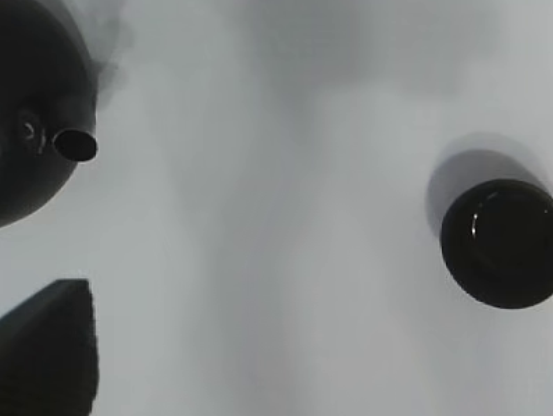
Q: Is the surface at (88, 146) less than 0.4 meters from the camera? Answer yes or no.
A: Yes
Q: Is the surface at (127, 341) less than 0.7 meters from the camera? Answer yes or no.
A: Yes
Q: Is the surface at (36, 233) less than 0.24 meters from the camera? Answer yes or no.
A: No
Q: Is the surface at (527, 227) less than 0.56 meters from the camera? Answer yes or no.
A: Yes
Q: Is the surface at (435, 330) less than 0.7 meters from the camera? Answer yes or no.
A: Yes
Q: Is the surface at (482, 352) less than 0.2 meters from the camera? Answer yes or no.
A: No
